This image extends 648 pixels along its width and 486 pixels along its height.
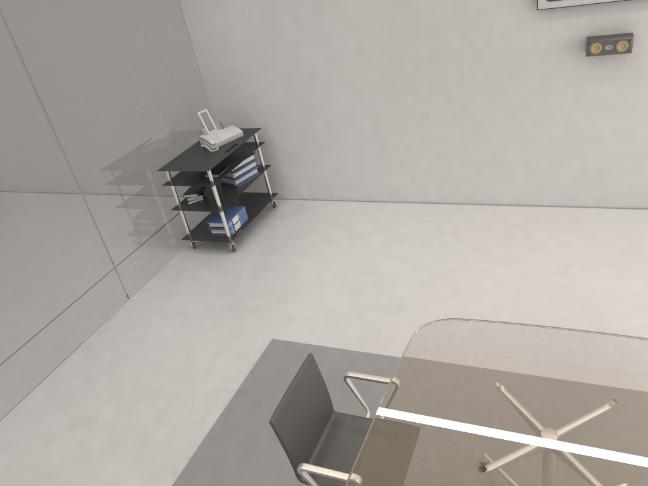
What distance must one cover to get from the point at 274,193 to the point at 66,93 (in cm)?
229

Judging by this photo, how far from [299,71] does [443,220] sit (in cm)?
189

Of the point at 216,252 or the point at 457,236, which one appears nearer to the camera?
the point at 457,236

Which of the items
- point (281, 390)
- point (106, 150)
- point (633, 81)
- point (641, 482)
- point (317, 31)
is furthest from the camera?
point (317, 31)

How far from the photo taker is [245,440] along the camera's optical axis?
130 inches

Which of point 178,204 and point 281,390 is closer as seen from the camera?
point 281,390

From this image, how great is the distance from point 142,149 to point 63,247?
45.6 inches

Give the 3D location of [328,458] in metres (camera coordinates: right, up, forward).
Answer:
(0.02, -0.99, 2.58)

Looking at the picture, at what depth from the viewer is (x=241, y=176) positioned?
213 inches

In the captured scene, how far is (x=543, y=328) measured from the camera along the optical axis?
103 inches

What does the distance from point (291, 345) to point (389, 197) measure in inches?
84.1

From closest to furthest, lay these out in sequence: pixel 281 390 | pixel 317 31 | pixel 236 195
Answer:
pixel 281 390 → pixel 317 31 → pixel 236 195

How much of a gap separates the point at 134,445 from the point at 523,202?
12.1ft

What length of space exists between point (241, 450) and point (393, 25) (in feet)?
11.3

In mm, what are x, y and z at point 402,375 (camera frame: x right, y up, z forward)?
(355, -597, 2527)

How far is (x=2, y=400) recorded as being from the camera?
3846 mm

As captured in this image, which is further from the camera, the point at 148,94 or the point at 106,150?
the point at 148,94

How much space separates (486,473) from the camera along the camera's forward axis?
2.04 meters

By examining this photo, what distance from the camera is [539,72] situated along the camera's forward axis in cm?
438

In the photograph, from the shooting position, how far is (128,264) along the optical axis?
4839 millimetres

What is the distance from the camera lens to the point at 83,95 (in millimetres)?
4318

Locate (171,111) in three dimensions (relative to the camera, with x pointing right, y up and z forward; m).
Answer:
(-1.42, 1.22, 5.23)

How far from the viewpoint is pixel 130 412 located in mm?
3679
